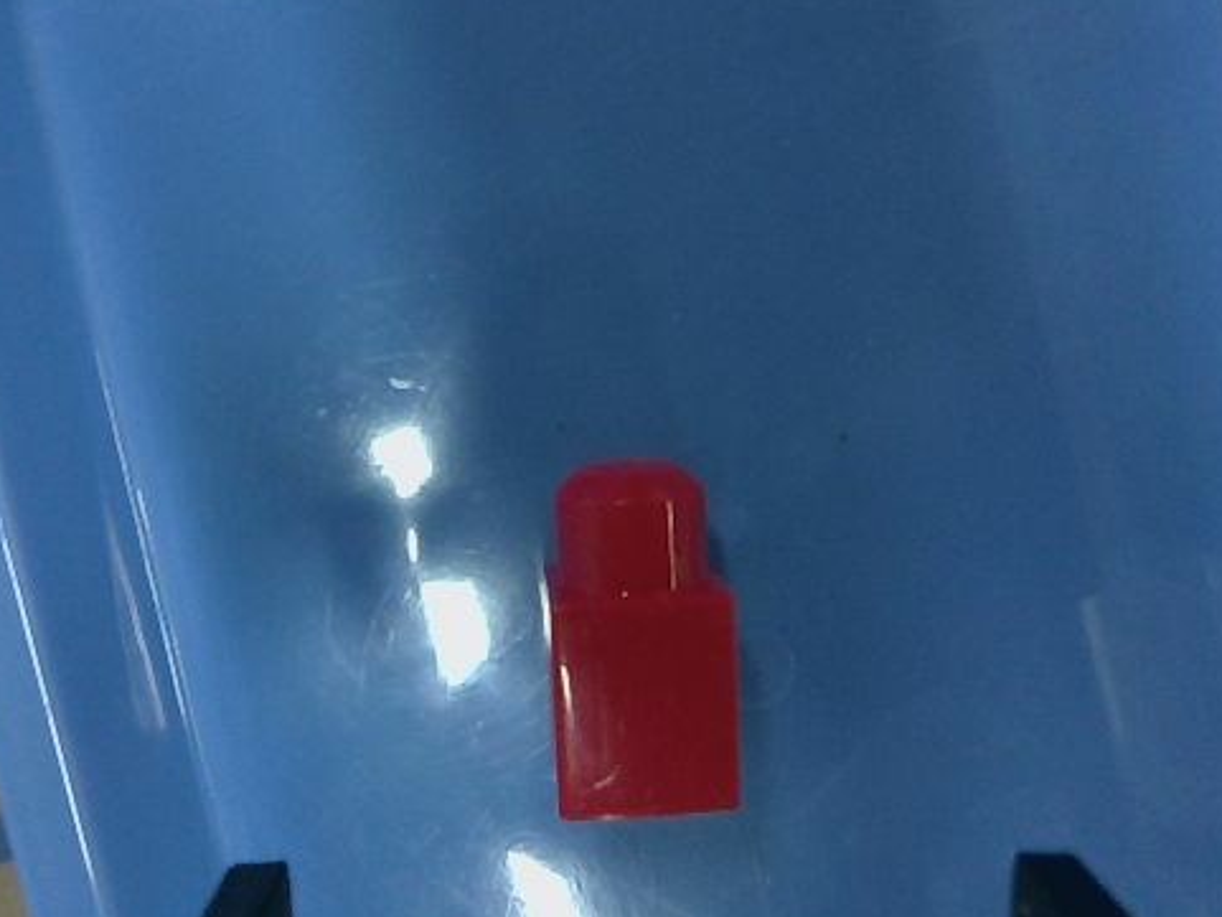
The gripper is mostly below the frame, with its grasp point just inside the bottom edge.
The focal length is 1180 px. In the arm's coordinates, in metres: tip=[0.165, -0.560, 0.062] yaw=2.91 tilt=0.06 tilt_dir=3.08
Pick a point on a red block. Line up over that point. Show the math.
Red block: pixel (646, 671)
Spot straight below the gripper: (616, 784)
Offset right in the picture ≈ 0.006 m
Offset up in the picture ≈ 0.019 m
Picture right, in the arm's axes = (cos(yaw), sin(yaw)) = (cos(2.91), sin(2.91)) = (-0.973, 0.230)
Picture up, in the arm's axes = (-sin(yaw), cos(yaw)) = (-0.230, -0.973)
Move = offset right · picture right + offset up · picture up = 0.006 · (-0.973, 0.230) + 0.019 · (-0.230, -0.973) = (-0.010, -0.017) m
Target = tip + move = (0.165, -0.560) + (-0.010, -0.017) = (0.155, -0.577) m
Distance to move = √((-0.010)² + (-0.017)²) = 0.01972 m
Lined up already (within 0.02 m)? 0.01972 < 0.02, so yes
